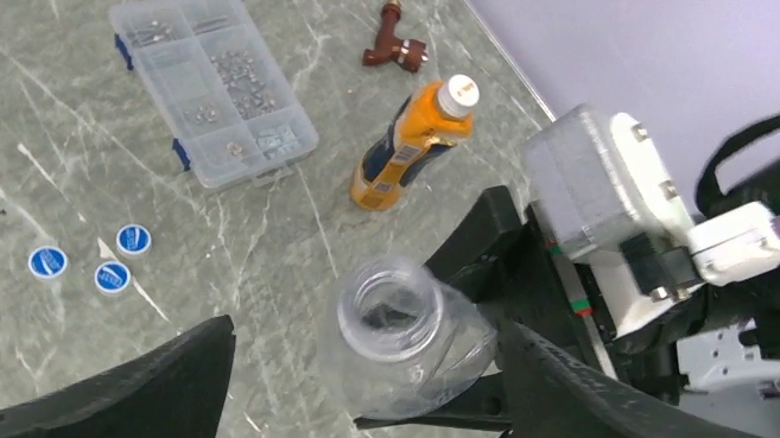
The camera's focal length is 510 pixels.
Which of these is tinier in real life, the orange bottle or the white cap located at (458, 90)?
the white cap
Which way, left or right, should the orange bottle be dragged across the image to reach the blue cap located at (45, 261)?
left
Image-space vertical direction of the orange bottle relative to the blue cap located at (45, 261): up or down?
up
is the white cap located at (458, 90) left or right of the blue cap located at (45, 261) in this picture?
right
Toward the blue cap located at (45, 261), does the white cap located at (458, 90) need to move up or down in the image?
down
